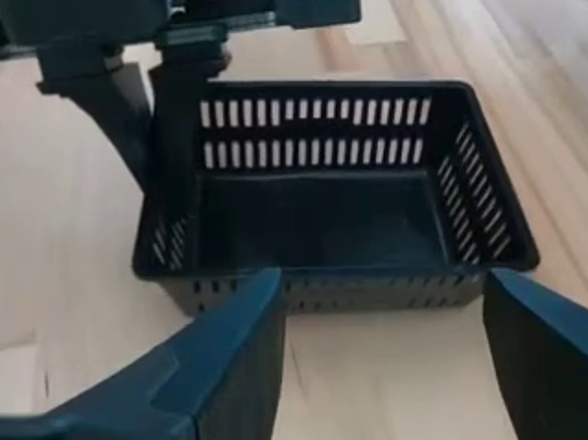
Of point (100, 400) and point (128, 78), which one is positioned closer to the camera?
point (100, 400)

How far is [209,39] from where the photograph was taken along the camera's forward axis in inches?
9.06

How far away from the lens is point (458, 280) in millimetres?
241

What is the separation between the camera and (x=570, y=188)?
12.71 inches

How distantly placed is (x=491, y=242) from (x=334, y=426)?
4.05 inches

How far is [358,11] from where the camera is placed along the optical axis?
229mm

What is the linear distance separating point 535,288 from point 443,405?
6.68 inches

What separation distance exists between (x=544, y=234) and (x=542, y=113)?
96 millimetres

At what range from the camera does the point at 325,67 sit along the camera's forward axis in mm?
385

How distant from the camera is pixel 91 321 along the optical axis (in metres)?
0.273

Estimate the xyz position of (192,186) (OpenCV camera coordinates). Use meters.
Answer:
(-0.051, -0.017, 0.310)

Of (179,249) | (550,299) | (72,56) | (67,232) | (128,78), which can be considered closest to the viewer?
(550,299)

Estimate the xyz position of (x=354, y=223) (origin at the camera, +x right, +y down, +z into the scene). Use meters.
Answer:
(0.031, 0.002, 0.304)

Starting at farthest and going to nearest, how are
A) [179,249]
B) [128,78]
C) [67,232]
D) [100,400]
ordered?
[67,232], [179,249], [128,78], [100,400]

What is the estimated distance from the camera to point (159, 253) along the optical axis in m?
0.254

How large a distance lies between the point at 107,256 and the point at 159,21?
0.138 m

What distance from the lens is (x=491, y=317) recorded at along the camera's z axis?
0.334ft

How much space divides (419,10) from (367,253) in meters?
0.222

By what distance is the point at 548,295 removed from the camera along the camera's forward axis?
9.1 centimetres

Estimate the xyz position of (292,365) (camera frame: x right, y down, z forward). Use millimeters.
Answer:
(0, 62, 261)

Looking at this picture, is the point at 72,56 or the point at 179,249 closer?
the point at 72,56

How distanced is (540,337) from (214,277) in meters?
0.169
